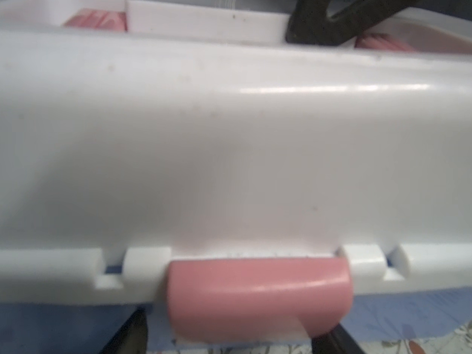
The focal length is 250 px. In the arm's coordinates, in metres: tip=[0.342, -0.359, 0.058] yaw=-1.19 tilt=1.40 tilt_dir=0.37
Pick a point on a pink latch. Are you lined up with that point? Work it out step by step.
Pink latch: pixel (258, 300)
Where the gripper would land, going straight down: (227, 324)
Offset right in the image ≈ 0.006 m
Offset up in the image ≈ -0.011 m, after correcting for the viewing angle (in raw pixels, the point is above the landing spot)
Image right, in the arm's axes = (cos(yaw), sin(yaw)) = (cos(-1.19), sin(-1.19)) = (0.372, -0.928)
Image up, in the arm's axes = (-sin(yaw), cos(yaw)) = (0.928, 0.372)
Move = offset right · image right + offset up · image up = 0.006 · (0.372, -0.928) + (-0.011) · (0.928, 0.372) = (-0.008, -0.010) m
Goal = tip + move = (0.342, -0.359) + (-0.008, -0.010) = (0.334, -0.369) m
Distance to move = √((-0.008)² + (-0.010)²) = 0.013 m
Lined up (within 0.02 m)? 0.013 < 0.02, so yes
